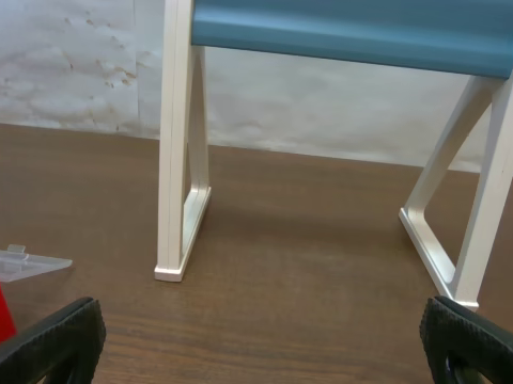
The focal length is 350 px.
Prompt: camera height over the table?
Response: 0.251 metres

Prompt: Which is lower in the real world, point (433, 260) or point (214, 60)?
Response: point (433, 260)

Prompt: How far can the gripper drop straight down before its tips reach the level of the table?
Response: 0.174 metres

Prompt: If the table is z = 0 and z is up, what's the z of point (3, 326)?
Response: 0.026 metres

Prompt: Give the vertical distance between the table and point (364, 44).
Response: 0.220 metres

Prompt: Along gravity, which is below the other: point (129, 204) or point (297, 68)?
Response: point (129, 204)

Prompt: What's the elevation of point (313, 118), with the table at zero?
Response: 0.064 metres

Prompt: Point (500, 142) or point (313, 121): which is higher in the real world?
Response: point (500, 142)

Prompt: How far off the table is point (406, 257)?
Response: 0.000 metres

